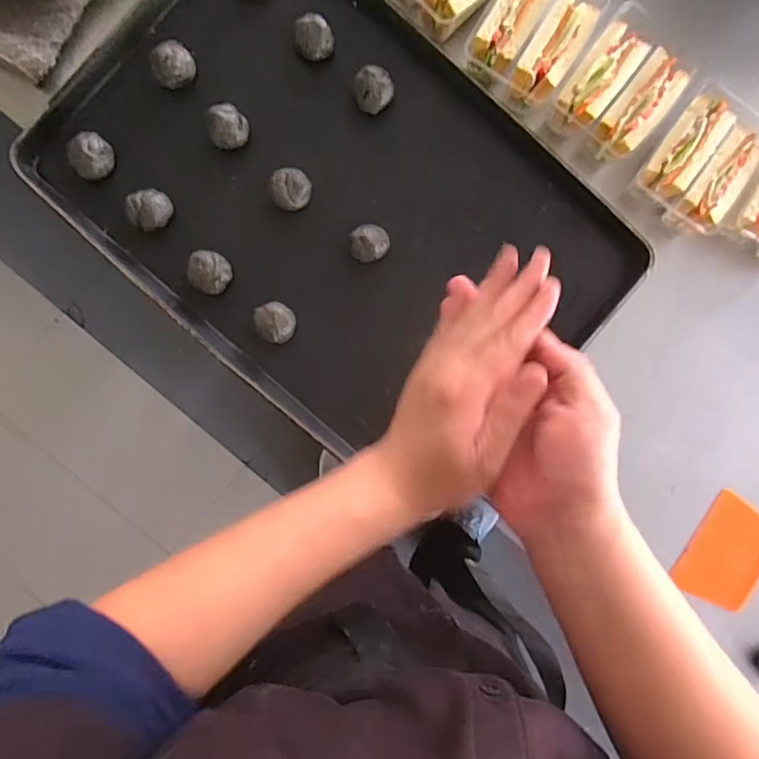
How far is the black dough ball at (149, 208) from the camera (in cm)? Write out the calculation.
Edge pixels: (124, 210), (174, 210)
Real span ≈ 5.4 cm
Apparent span = 174 - 124 = 50 px
Focal length ≈ 540 px
Depth = focal length * real span / apparent span = 540 * 5.4 / 50 = 58.3 cm
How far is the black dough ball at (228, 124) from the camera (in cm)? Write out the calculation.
Edge pixels: (227, 102), (227, 150)
Real span ≈ 5.2 cm
Apparent span = 150 - 102 = 48 px
Depth = focal length * real span / apparent span = 540 * 5.2 / 48 = 58.5 cm
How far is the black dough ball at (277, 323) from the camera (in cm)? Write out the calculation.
Edge pixels: (253, 322), (297, 322)
Real span ≈ 4.8 cm
Apparent span = 297 - 253 = 44 px
Depth = focal length * real span / apparent span = 540 * 4.8 / 44 = 58.9 cm
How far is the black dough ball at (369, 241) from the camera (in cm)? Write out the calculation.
Edge pixels: (349, 243), (390, 243)
Real span ≈ 4.5 cm
Apparent span = 390 - 349 = 41 px
Depth = focal length * real span / apparent span = 540 * 4.5 / 41 = 59.3 cm
